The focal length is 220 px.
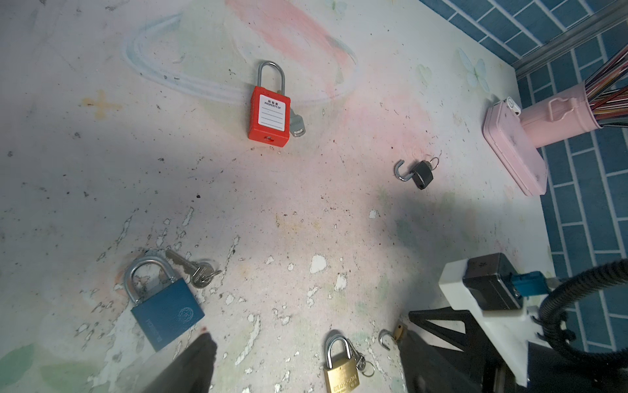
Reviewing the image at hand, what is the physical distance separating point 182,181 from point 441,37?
1.784 feet

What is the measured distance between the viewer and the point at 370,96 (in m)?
0.321

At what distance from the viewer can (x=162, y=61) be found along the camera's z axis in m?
0.204

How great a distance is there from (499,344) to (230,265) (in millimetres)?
232

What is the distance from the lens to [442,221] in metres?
0.349

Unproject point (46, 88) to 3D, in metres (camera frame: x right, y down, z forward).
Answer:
(-0.194, -0.090, 0.166)

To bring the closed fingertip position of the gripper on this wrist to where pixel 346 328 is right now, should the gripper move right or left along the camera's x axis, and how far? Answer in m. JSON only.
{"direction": "right", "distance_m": 0.046}

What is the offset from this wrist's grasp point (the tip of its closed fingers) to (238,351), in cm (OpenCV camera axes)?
(-5.8, 6.1, 10.0)

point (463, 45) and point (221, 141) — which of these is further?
point (463, 45)

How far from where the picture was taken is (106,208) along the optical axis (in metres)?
0.170

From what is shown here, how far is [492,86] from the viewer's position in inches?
19.95

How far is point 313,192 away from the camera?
0.253 metres

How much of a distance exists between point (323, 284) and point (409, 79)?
0.349 meters

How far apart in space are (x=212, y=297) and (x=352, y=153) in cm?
22.3

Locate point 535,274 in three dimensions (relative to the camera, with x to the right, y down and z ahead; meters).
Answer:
(0.168, 0.040, 0.159)

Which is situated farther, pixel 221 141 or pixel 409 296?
pixel 409 296

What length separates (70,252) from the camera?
0.515 feet

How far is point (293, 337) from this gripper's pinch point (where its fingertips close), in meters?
0.138

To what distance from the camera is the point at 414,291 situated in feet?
0.981

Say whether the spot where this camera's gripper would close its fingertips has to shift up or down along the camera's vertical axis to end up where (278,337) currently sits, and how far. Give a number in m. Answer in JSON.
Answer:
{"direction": "down", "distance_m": 0.059}

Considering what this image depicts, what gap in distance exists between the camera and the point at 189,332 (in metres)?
0.181

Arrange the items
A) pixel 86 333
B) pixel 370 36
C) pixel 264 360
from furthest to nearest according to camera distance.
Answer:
pixel 370 36 → pixel 264 360 → pixel 86 333

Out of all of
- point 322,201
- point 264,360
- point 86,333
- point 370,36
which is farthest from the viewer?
point 370,36

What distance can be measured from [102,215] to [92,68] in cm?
11.5

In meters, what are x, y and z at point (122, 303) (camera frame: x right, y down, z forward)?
(-0.138, 0.062, 0.165)

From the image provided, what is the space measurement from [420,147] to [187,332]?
38.3 centimetres

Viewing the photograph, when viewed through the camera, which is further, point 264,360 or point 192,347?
point 264,360
